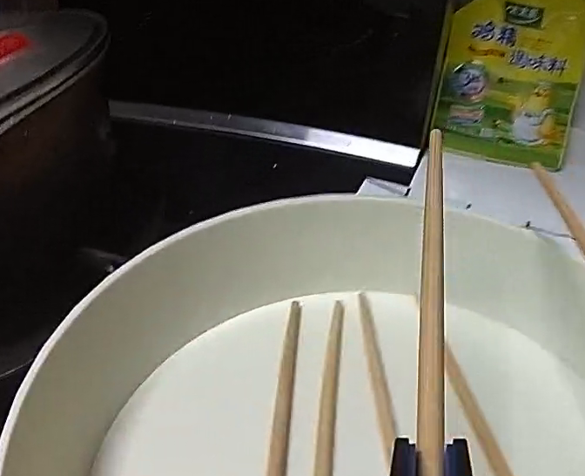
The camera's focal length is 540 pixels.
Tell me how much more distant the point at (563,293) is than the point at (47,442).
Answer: 2.2 in.
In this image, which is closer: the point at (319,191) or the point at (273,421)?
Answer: The point at (273,421).
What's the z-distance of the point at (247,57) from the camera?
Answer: 18.3 in.
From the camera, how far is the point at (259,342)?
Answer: 10.4 in.
